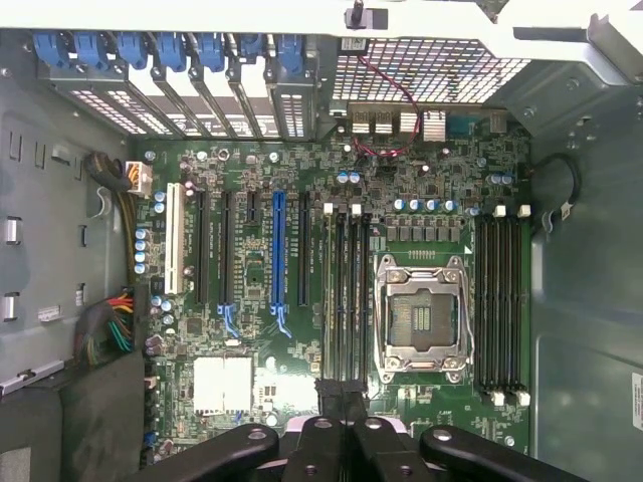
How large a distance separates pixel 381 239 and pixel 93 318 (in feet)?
0.706

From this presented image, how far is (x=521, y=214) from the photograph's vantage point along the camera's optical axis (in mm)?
312

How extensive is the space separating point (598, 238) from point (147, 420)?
1.154 feet

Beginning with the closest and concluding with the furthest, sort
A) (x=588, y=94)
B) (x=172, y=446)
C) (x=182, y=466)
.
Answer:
1. (x=182, y=466)
2. (x=588, y=94)
3. (x=172, y=446)

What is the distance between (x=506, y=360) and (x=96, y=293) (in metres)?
0.320

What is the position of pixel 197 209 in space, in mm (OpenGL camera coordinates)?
(-99, 29, -317)

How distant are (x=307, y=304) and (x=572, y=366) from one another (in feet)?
0.642

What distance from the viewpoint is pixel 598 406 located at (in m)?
0.250

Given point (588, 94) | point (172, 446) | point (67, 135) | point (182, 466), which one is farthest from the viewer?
point (172, 446)

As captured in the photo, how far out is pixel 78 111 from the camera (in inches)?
9.85

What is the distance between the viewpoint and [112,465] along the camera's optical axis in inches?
9.78

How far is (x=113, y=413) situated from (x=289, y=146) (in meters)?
0.229

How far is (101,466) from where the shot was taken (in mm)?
236

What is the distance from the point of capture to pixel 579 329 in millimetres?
271

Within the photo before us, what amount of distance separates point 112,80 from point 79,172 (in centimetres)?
7.3

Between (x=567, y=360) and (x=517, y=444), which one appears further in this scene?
(x=517, y=444)

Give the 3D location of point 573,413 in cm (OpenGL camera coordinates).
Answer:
(17.7, -11.8, -27.5)

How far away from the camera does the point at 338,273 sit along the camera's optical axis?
12.66 inches

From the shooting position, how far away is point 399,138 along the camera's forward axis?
0.317 m

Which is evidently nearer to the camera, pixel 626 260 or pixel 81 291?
pixel 626 260

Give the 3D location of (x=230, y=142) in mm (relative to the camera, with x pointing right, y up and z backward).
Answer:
(-74, 85, -324)

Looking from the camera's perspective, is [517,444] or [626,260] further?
[517,444]

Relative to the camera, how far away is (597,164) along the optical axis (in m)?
0.254
